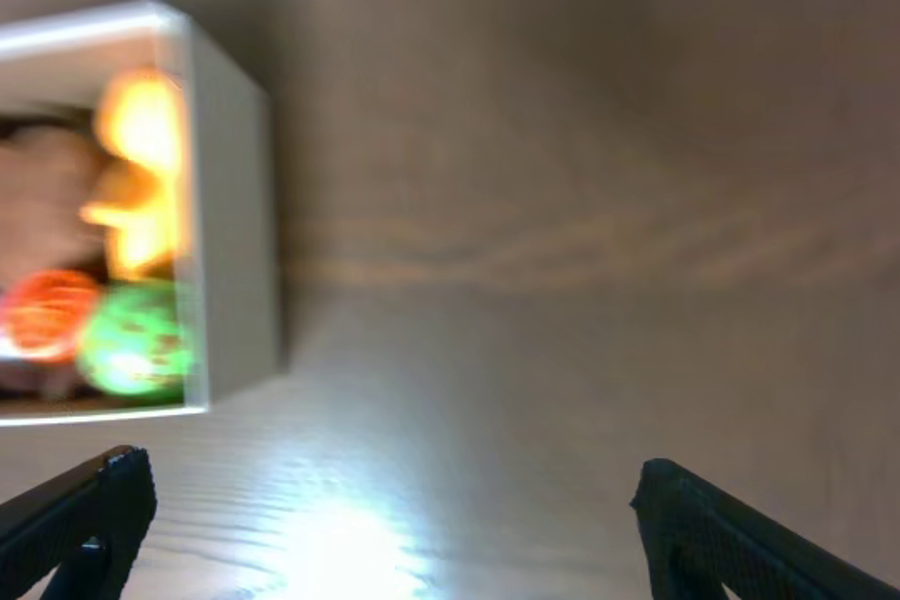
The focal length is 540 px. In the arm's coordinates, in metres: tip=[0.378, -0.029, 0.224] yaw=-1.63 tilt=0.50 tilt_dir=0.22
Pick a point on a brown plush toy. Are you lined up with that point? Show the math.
Brown plush toy: at (4, 189)
Spot straight below the gripper: (450, 375)
Offset right in the picture ≈ -0.228 m
Offset up in the picture ≈ 0.101 m
Picture right, in the arm's axes = (cos(yaw), sin(yaw)) = (cos(-1.63), sin(-1.63)) = (-0.059, -0.998)
Picture up, in the arm's axes = (-sin(yaw), cos(yaw)) = (0.998, -0.059)
Move = offset right · picture right + offset up · picture up = -0.228 · (-0.059, -0.998) + 0.101 · (0.998, -0.059) = (0.114, 0.222) m
Goal = tip + move = (0.378, -0.029) + (0.114, 0.222) = (0.492, 0.193) m
Length of the move = √(0.114² + 0.222²) = 0.250 m
Lined up (within 0.02 m)? 0.250 ≥ 0.02, so no
